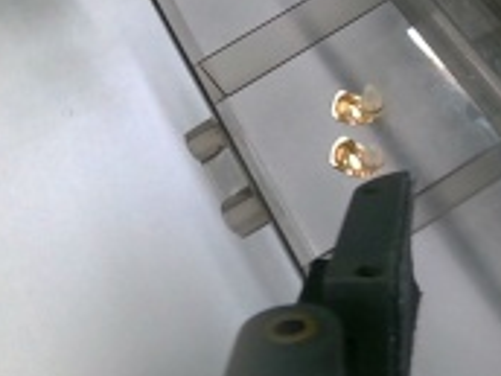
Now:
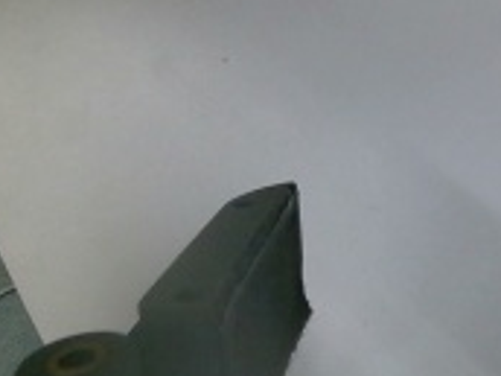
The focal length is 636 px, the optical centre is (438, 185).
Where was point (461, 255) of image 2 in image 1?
out of view
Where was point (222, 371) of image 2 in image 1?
on the gripper
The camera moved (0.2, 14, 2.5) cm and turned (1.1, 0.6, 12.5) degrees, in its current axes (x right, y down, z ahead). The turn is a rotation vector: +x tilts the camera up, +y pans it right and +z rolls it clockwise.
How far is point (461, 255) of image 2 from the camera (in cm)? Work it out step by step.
Match in image 1: out of view, so can't triangulate
Depth ~ 14.2 cm
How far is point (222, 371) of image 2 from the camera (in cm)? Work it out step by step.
Match in image 1: it moves with the camera, so can't triangulate
Depth ~ 6.7 cm
